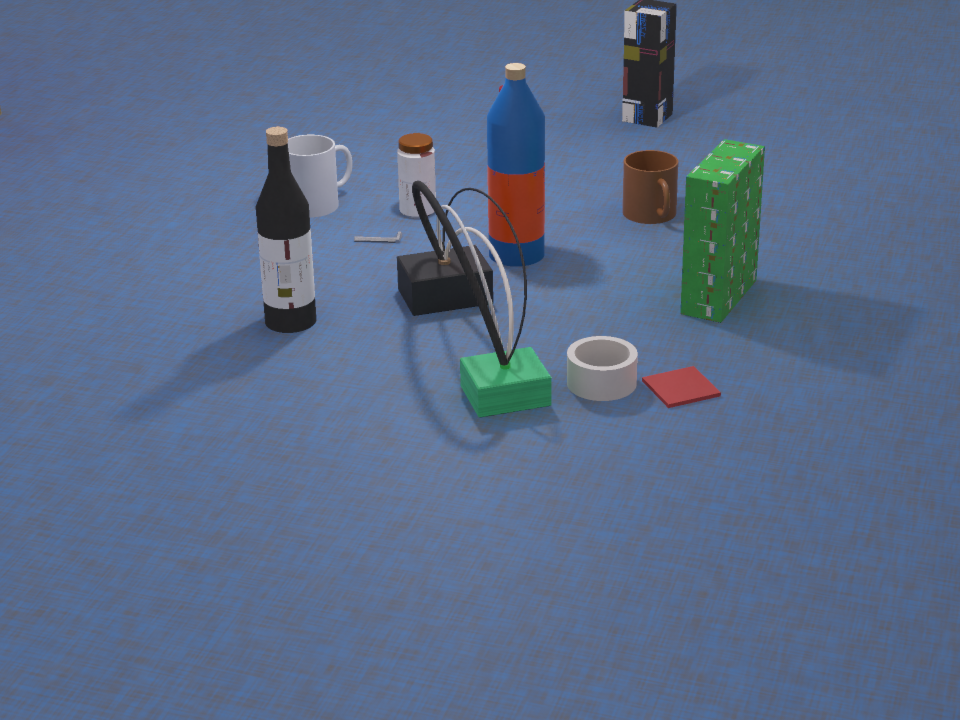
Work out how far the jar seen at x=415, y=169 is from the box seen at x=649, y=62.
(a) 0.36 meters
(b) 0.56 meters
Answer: (b) 0.56 meters
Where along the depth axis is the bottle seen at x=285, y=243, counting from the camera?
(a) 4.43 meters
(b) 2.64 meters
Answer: (b) 2.64 meters
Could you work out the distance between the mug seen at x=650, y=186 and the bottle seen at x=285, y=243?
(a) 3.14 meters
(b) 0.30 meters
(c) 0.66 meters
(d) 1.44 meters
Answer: (c) 0.66 meters
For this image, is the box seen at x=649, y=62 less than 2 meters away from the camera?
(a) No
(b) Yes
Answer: (a) No
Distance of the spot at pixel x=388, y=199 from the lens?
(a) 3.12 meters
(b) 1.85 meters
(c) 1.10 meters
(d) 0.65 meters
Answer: (a) 3.12 meters
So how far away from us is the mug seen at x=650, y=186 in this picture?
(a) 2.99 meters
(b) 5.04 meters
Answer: (a) 2.99 meters
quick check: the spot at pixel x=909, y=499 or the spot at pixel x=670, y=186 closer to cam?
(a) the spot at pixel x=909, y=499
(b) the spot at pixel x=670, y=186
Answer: (a) the spot at pixel x=909, y=499
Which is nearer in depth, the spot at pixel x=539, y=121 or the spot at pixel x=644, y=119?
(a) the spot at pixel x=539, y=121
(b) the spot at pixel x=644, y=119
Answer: (a) the spot at pixel x=539, y=121
